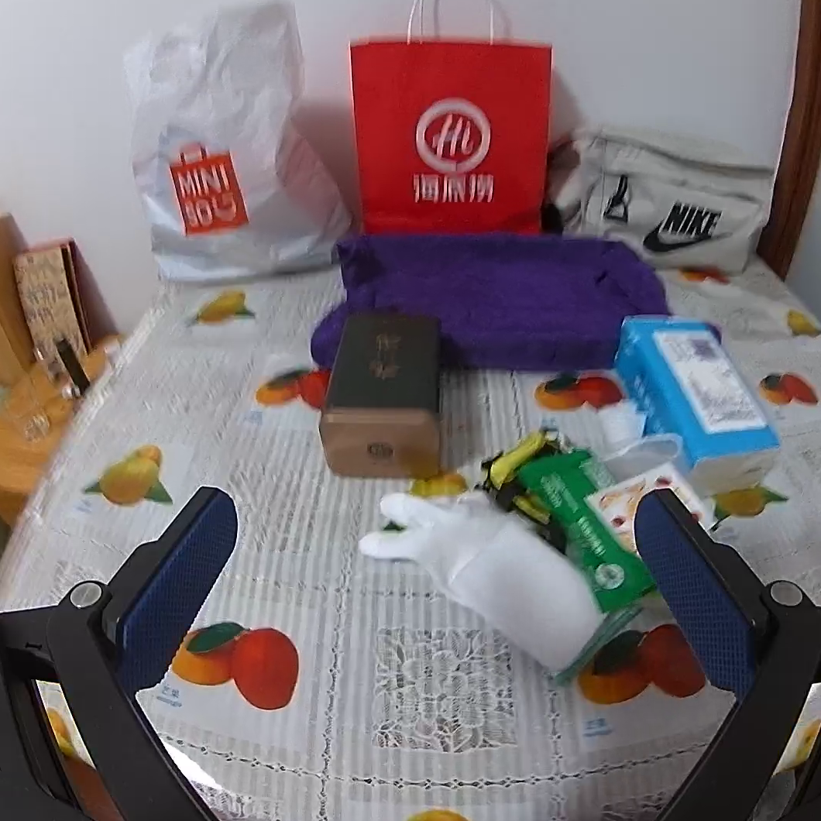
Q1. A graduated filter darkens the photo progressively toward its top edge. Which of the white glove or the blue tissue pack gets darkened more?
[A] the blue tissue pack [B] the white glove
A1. A

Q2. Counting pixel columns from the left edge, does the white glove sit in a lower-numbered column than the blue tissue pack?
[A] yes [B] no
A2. A

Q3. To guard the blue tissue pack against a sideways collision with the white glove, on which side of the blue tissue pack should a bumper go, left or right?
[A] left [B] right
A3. A

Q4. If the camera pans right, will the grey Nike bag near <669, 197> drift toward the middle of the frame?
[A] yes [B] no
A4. A

